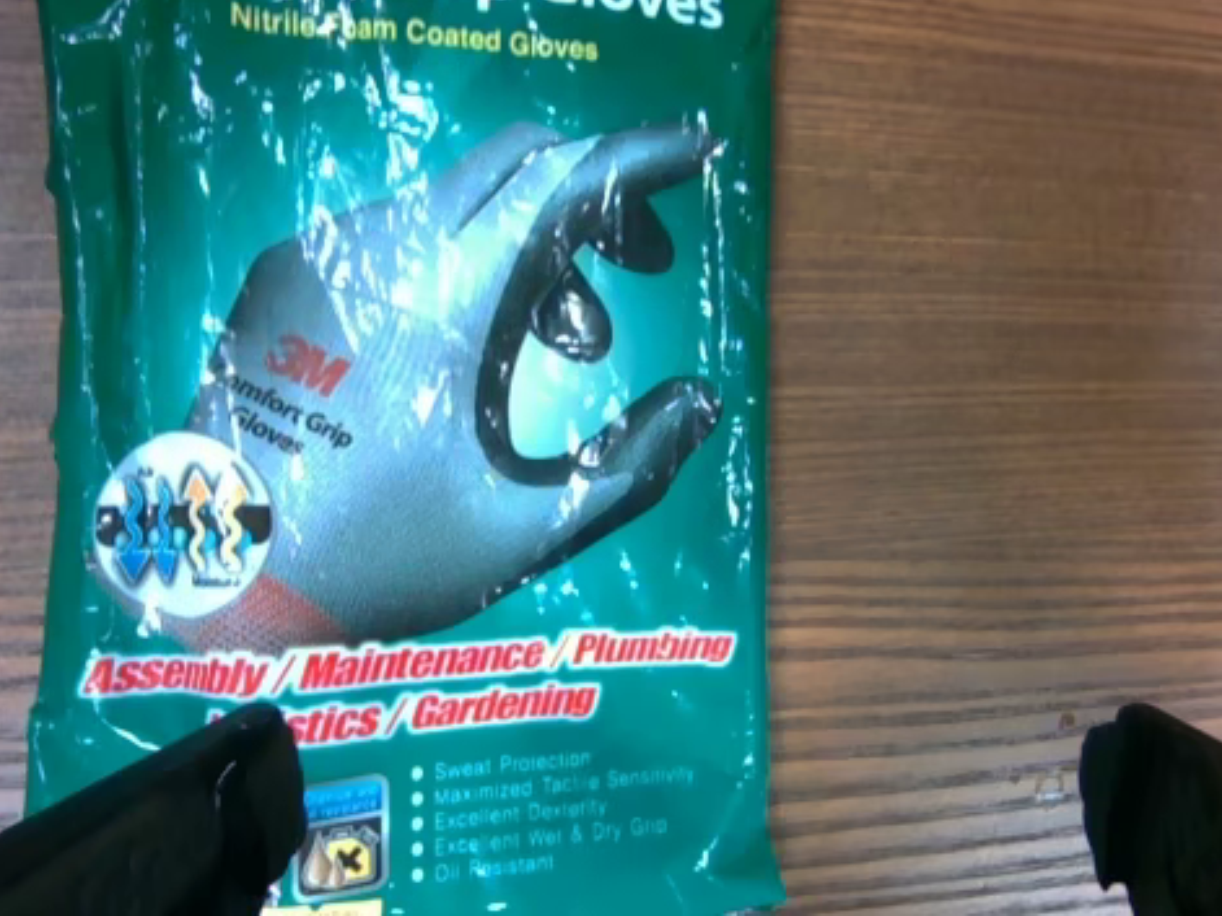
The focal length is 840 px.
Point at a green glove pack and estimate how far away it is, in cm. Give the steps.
Location: (411, 185)
Opposite edges: (55, 448), (764, 448)
Span in pixels = 764 - 55 = 709 px
Physical span ≈ 12.9 cm
Depth = focal length * physical span / span in pixels = 840 * 12.9 / 709 = 15.3 cm
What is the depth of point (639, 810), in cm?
16.5
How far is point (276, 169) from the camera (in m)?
0.147
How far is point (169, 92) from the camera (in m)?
0.143
